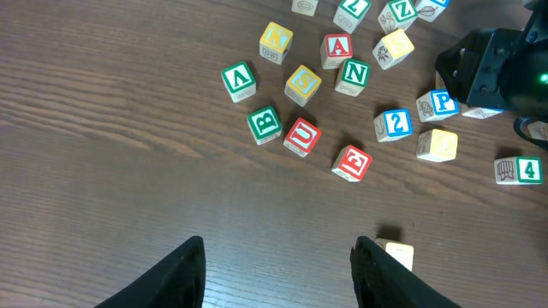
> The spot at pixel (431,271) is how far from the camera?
Its depth is about 31.6 cm.
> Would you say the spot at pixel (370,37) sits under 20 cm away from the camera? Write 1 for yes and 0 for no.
0
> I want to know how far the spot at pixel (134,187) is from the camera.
The spot at pixel (134,187) sits about 31.2 cm away.
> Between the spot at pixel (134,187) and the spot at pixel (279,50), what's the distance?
approx 22.6 cm
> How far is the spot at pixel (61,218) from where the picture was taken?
It's 30.3 cm away.
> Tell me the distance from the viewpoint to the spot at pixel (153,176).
About 31.5 cm from the camera.
